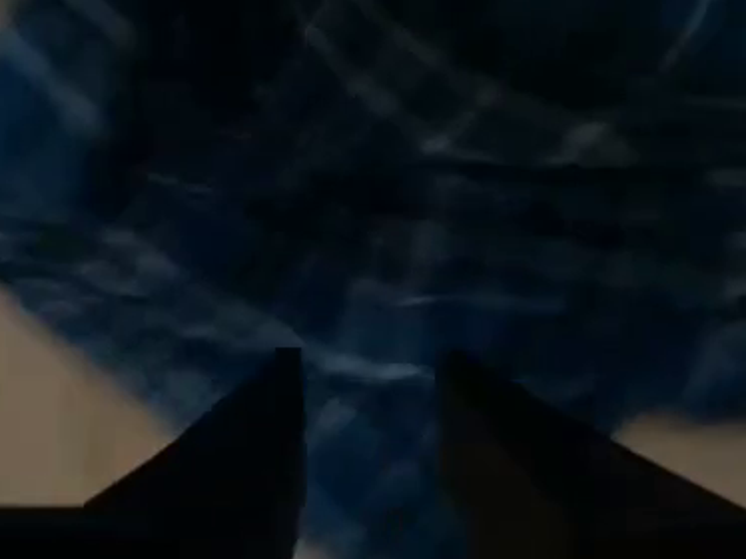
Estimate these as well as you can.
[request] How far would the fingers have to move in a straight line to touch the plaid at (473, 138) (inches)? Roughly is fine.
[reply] 6 inches.
